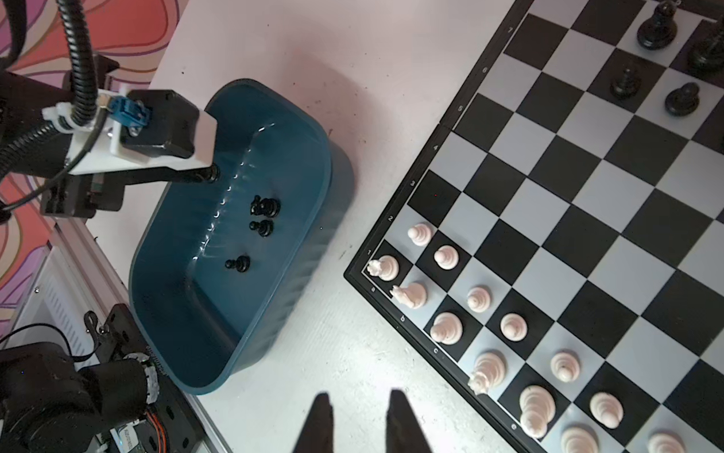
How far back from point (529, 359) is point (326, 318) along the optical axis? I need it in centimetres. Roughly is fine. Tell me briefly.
Roughly 9 centimetres.

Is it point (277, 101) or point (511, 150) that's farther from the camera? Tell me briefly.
Point (277, 101) sits farther back.

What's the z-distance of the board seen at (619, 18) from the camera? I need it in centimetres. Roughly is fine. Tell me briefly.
25 centimetres, roughly.

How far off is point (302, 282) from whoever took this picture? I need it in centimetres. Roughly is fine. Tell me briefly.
The camera is 35 centimetres from point (302, 282).

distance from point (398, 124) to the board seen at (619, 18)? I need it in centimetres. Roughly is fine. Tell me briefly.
It's about 17 centimetres.

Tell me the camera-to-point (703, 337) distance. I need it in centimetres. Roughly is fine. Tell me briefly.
Somewhere near 22 centimetres.

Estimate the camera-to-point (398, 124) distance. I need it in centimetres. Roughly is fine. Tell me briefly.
Close to 34 centimetres.

